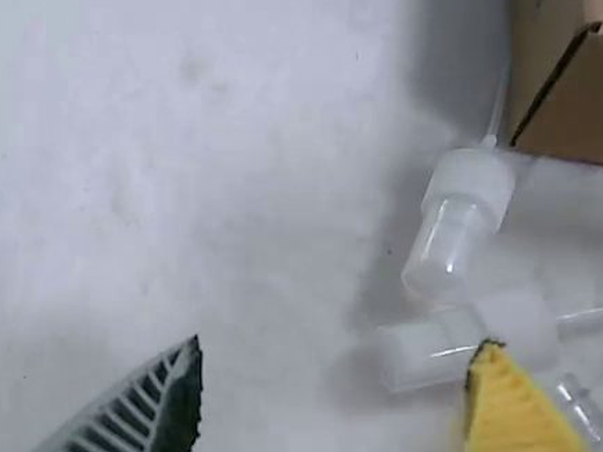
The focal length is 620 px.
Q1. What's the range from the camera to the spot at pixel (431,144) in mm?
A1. 199

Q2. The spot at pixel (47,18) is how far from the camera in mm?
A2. 208

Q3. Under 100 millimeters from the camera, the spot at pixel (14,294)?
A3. No

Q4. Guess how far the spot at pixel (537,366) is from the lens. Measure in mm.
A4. 167

